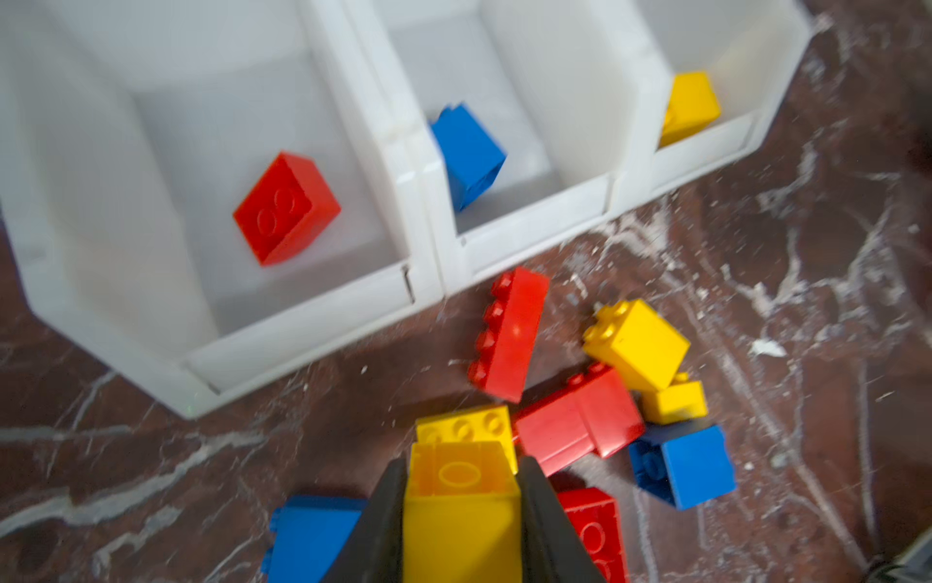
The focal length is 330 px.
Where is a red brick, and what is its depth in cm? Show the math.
Location: (285, 207)
Edge pixels: (250, 247), (319, 173)
Span in the image = sqrt((319 - 250)**2 + (247 - 173)**2) = 101 px
Physical span ~ 5.2 cm
Depth = focal length * physical span / span in the image = 330 * 5.2 / 101 = 17.0 cm
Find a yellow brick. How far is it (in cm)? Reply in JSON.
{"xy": [461, 525], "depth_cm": 7.8}
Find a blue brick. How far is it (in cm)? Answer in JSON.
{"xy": [469, 151], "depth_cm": 17.9}
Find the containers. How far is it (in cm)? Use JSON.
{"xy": [424, 167], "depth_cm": 12.4}
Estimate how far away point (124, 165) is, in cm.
14.7
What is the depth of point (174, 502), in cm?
15.6
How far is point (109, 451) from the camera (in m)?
0.155
